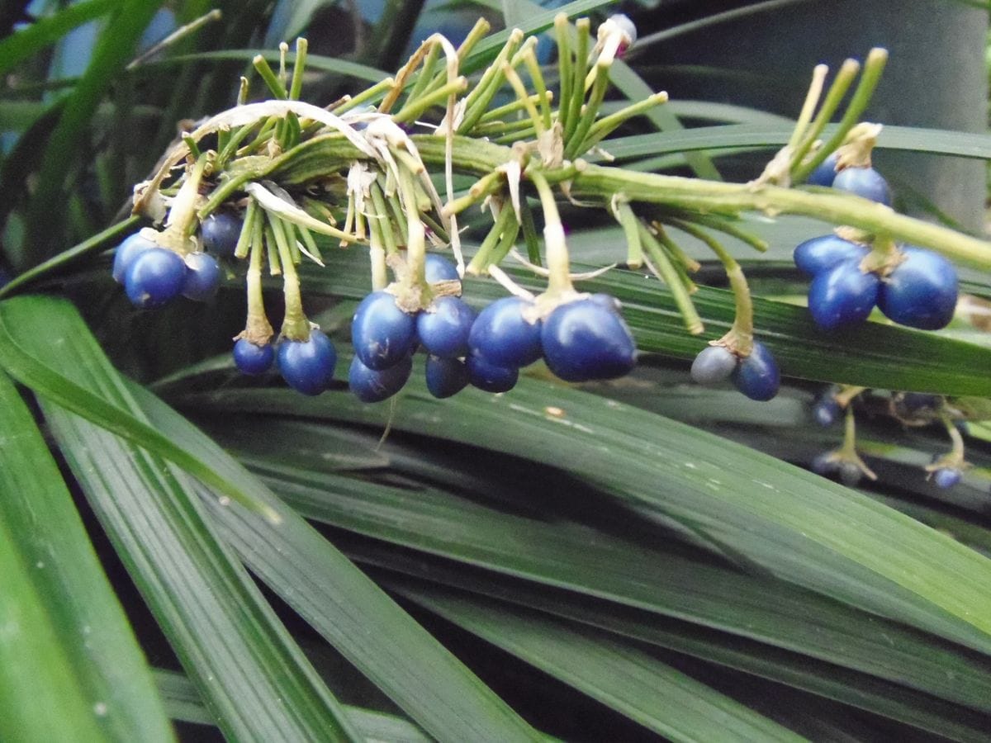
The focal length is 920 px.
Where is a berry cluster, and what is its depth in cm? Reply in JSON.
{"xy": [874, 269], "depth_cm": 10.5}
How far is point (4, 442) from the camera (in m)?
0.139
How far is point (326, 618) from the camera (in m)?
0.154
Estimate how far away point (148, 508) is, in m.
0.145
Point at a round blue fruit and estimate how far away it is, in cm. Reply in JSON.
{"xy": [588, 342], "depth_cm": 9.5}
